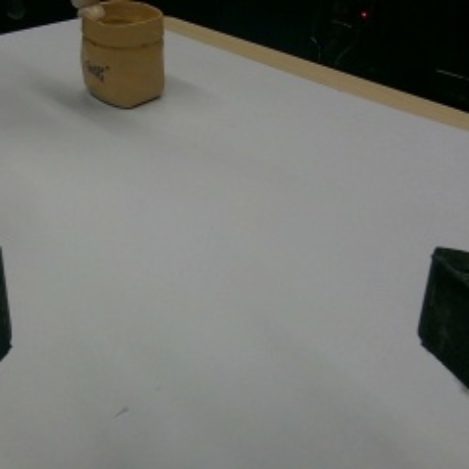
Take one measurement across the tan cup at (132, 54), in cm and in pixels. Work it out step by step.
Physical size ~ 7.4 cm
Opposite edges: (83, 54), (163, 54)
Apparent size = 163 - 83 = 80 px
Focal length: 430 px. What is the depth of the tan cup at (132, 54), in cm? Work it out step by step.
Distance = focal length * physical size / apparent size = 430 * 7.4 / 80 = 39.8 cm
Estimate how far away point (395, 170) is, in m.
0.327
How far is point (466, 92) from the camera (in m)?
1.649
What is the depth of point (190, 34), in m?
0.632
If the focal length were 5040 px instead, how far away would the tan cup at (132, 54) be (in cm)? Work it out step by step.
Distance = focal length * physical size / apparent size = 5040 * 7.4 / 80 = 466.2 cm
